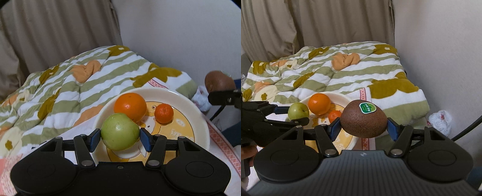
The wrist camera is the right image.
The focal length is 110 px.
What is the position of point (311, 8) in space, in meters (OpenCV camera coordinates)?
(-0.579, -0.949, 0.897)

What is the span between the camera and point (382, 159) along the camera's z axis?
2.02 inches

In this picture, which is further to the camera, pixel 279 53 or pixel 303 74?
pixel 279 53

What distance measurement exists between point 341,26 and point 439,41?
1037 millimetres

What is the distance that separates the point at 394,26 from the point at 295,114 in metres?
1.216

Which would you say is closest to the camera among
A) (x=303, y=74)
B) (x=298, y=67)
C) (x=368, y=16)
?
(x=303, y=74)

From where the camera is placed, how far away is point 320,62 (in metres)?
0.880

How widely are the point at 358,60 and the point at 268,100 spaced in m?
0.764

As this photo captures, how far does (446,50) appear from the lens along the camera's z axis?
419 millimetres

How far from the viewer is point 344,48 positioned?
3.388 ft

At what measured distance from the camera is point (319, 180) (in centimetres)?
3.5

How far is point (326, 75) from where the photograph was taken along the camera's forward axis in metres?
0.704

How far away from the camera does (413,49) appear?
0.782 metres

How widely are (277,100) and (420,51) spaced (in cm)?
104.8

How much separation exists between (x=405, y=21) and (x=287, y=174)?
104.2cm

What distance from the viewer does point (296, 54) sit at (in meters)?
1.079

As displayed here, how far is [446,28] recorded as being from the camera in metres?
0.365

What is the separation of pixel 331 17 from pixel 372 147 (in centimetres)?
131.5

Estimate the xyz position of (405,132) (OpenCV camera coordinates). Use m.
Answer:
(0.034, 0.031, 0.081)

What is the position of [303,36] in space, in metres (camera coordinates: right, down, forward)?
(-0.722, -0.677, 1.102)

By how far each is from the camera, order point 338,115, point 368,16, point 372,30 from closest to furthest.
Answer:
point 338,115, point 368,16, point 372,30

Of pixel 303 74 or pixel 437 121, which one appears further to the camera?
pixel 303 74

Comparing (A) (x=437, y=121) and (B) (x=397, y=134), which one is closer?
(B) (x=397, y=134)
